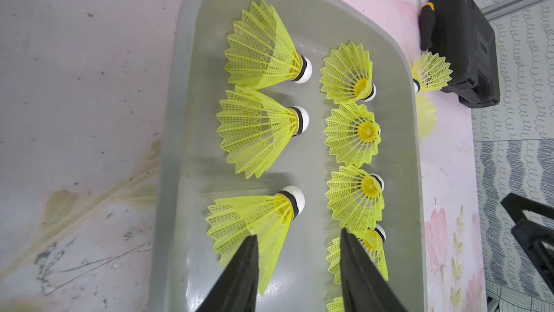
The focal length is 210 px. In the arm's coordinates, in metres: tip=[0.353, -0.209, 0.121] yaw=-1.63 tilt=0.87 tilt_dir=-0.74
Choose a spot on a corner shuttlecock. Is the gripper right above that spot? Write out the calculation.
Corner shuttlecock: at (242, 216)
Where the gripper would land: (234, 215)
Error right in the picture ~ 0.004 m
Error up in the picture ~ -0.001 m
Picture right, in the arm's axes = (cos(yaw), sin(yaw)) = (cos(-1.63), sin(-1.63)) = (-0.059, -0.998)
Picture up, in the arm's axes = (-sin(yaw), cos(yaw)) = (0.998, -0.059)
Move = error right * picture right + error up * picture up = 0.004 * (-0.059, -0.998) + (-0.001) * (0.998, -0.059) = (-0.001, -0.004) m
Target = tip + move = (0.353, -0.209) + (-0.001, -0.004) = (0.352, -0.213) m
Distance to move = sqrt((-0.001)**2 + (-0.004)**2) = 0.004 m
Lined up (within 0.02 m)? 0.004 < 0.02, so yes
